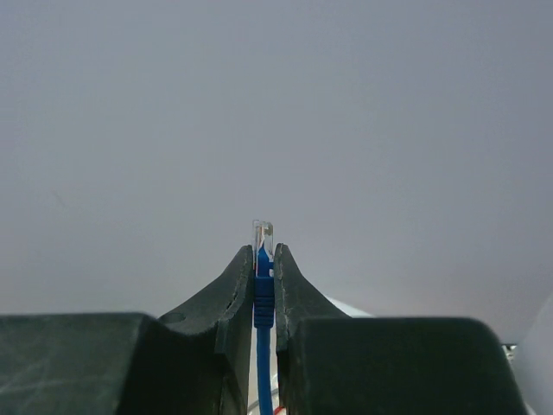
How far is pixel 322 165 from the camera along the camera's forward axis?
30.3 cm

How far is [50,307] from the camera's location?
1.738 feet

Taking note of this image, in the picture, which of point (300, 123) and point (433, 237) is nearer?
point (300, 123)

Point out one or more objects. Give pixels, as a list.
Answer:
- clear plug (262,233)

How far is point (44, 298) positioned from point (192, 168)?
37.9 centimetres

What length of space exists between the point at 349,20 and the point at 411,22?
4.1cm

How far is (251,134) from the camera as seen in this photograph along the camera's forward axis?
0.946ft

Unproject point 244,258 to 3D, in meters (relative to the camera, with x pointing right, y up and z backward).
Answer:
(-0.012, -0.018, -0.126)

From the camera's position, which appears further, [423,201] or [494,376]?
[423,201]

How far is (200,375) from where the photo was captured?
4.8 cm

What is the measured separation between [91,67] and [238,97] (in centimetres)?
11.7

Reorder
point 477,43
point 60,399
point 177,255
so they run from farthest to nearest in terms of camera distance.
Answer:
1. point 177,255
2. point 477,43
3. point 60,399

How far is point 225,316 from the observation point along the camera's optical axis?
0.076 meters

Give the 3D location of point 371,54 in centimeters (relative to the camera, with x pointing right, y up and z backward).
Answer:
(6.7, 11.1, -24.1)

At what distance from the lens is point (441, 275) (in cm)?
39.0

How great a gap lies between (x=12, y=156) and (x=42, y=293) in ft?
0.869

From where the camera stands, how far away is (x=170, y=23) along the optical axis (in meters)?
0.239

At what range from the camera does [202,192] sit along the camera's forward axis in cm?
33.6
